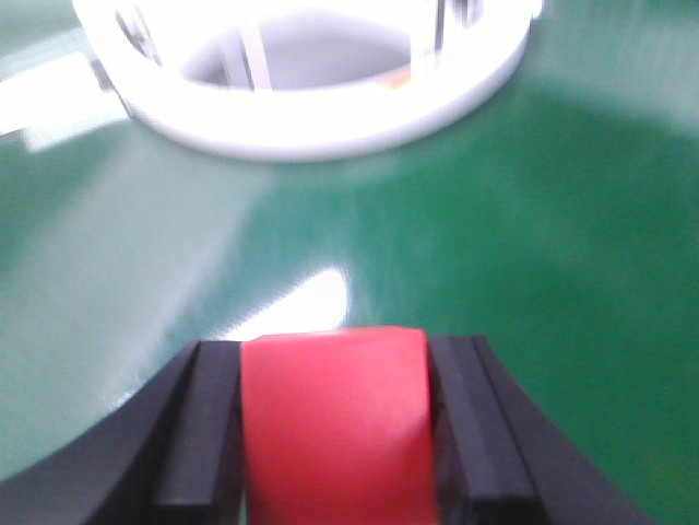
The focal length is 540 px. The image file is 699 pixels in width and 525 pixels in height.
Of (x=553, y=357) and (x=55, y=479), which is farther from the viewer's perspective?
(x=553, y=357)

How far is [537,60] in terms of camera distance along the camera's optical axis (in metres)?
0.638

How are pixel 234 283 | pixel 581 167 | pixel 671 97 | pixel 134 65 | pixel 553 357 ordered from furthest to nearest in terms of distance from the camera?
pixel 134 65
pixel 671 97
pixel 581 167
pixel 234 283
pixel 553 357

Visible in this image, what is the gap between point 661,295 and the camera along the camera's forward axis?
0.421 metres

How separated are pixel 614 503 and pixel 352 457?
0.141 ft

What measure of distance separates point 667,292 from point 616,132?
7.72 inches

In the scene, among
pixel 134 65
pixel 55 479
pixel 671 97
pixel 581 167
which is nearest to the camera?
pixel 55 479

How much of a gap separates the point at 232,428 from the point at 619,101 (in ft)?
1.998

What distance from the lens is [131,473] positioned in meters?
0.072

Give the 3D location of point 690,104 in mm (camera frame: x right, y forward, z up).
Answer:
(370, 565, 140)

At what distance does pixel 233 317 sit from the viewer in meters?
0.446

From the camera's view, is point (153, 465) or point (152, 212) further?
point (152, 212)

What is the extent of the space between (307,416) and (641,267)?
42.4 cm

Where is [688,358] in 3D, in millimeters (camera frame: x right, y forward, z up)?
(251, 386, -85)

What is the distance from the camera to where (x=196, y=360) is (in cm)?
10.4

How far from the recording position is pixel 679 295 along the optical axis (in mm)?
419

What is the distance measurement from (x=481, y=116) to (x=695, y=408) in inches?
13.42

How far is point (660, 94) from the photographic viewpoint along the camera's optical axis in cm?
57.9

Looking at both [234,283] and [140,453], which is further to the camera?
[234,283]

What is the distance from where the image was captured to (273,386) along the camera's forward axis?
10.0cm

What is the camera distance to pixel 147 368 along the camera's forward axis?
1.384 ft

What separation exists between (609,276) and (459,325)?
0.430 ft

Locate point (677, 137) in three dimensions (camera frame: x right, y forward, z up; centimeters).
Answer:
(33.6, 53.5, 10.0)
